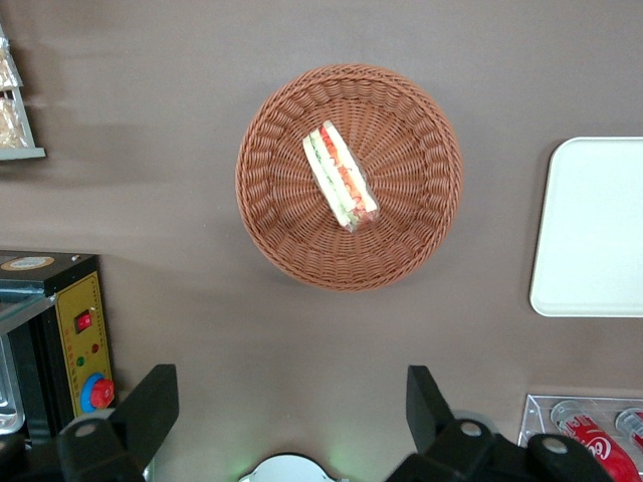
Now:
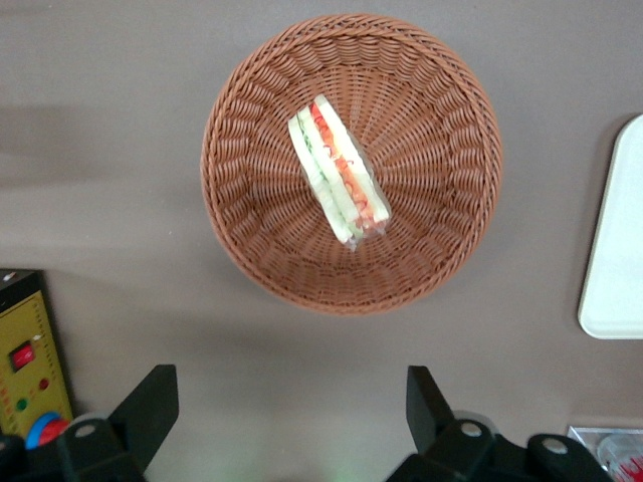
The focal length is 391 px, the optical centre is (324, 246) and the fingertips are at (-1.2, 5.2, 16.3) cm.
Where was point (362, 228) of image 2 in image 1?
[357, 215]
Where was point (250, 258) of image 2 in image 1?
[270, 244]
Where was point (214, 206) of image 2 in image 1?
[244, 202]
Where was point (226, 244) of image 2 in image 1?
[252, 232]
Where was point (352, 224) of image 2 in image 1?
[350, 212]
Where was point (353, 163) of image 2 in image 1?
[351, 170]
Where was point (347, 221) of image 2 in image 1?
[346, 210]
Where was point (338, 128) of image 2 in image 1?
[340, 144]
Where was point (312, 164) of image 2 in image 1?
[321, 170]
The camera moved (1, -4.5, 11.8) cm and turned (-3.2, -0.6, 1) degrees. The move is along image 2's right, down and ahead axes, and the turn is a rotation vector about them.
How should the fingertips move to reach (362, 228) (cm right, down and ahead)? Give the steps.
Same point in image 1: (357, 215)
Lens distortion: small
Corrected for the turn = (357, 215) rotated by (3.2, 0.6, -1) degrees = (361, 192)
Disparity in y = 192 - 228 = -36 px
Pixels from centre = 192 - 246 = -54 px
Depth = (focal length × move down - pixels from centre × move ahead) / disparity = (391 × (-4.5) - (-54) × 11.8) / (-36) = (-1759.5 - (-637.2)) / (-36) = -1122.3 / (-36) = 31.2 cm
Right of the camera = (x - centre x) × depth / focal length = (362 - 324) × 31.2 / 391 = 3.0 cm
Down from the camera = (y - centre y) × depth / focal length = (228 - 246) × 31.2 / 391 = -1.4 cm
From the fingertips = (right, down, depth) - fingertips = (3.0, -1.4, 31.2) - (-1.2, 5.2, 16.3) = (4.2, -6.6, 14.9) cm
Between the fingers? no
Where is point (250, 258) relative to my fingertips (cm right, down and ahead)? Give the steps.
Same point in image 1: (270, 244)
Lens distortion: small
Corrected for the turn = (270, 244) rotated by (3.2, 0.6, -1) degrees = (274, 223)
Disparity in y = 223 - 258 = -35 px
Pixels from centre = 223 - 246 = -23 px
Depth = (focal length × move down - pixels from centre × move ahead) / disparity = (391 × (-4.5) - (-23) × 11.8) / (-35) = (-1759.5 - (-271.4)) / (-35) = -1488.1 / (-35) = 42.5 cm
Right of the camera = (x - centre x) × depth / focal length = (250 - 324) × 42.5 / 391 = -8.0 cm
Down from the camera = (y - centre y) × depth / focal length = (258 - 246) × 42.5 / 391 = 1.3 cm
From the fingertips = (right, down, depth) - fingertips = (-8.0, 1.3, 42.5) - (-1.2, 5.2, 16.3) = (-6.8, -3.9, 26.2) cm
Between the fingers? no
